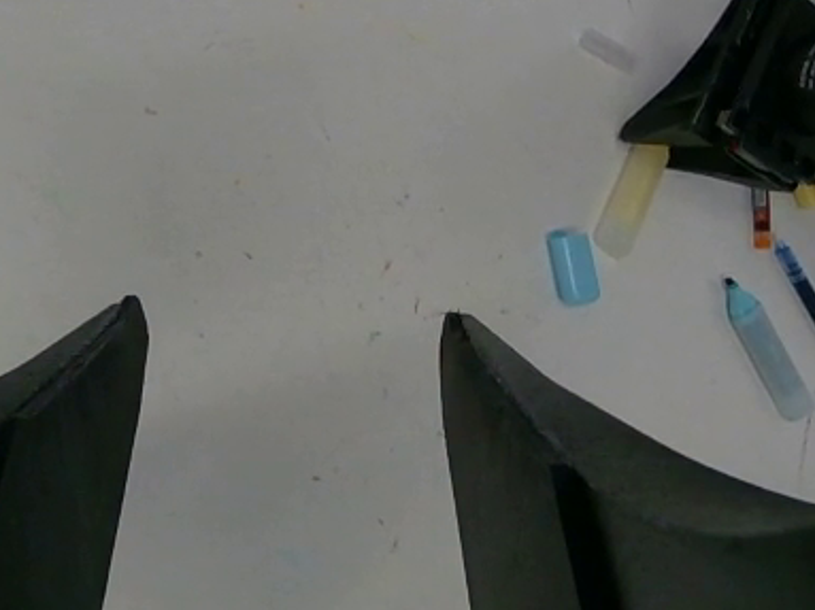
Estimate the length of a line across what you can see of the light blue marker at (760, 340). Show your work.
Real span ≈ 10.5 cm
Opposite edges: (727, 279), (801, 417)
Span in the image = √((801 − 727)² + (417 − 279)²) = 157 px
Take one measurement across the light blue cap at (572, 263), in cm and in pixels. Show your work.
Real span ≈ 4.4 cm
Opposite edges: (565, 230), (581, 305)
Span in the image = √((581 − 565)² + (305 − 230)²) = 77 px
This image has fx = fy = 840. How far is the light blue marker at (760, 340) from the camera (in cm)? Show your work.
Distance = focal length × real span / span in the image = 840 × 10.5 / 157 = 56.2 cm
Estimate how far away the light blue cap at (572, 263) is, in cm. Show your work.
Distance = focal length × real span / span in the image = 840 × 4.4 / 77 = 48.0 cm
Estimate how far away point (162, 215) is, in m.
0.410
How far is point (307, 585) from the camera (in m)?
0.406
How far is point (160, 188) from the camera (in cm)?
41.2
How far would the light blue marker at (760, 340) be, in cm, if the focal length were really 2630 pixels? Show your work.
Distance = focal length × real span / span in the image = 2630 × 10.5 / 157 = 175.9 cm
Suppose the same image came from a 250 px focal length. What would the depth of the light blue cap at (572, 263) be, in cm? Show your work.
Distance = focal length × real span / span in the image = 250 × 4.4 / 77 = 14.3 cm
